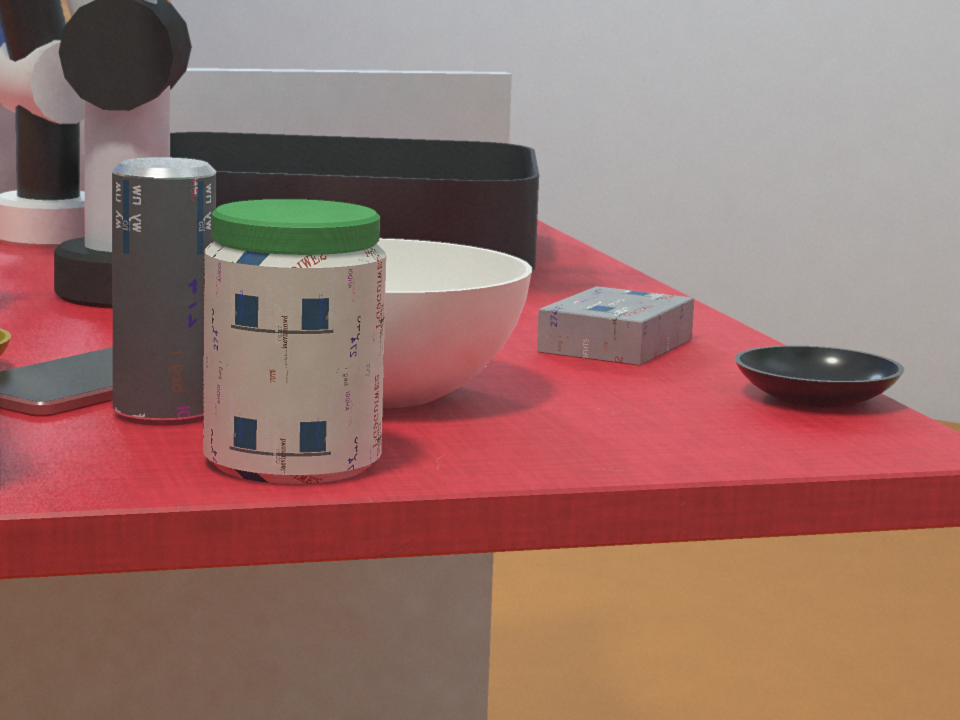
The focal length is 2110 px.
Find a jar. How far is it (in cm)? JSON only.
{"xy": [293, 340], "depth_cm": 97.3}
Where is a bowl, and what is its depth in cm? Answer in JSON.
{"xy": [818, 369], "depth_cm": 123.9}
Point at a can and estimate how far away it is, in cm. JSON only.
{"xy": [159, 287], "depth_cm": 107.2}
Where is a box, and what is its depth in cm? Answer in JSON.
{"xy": [615, 325], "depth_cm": 127.5}
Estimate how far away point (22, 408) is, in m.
1.103
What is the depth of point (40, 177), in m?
1.610
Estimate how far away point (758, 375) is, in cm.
117.6
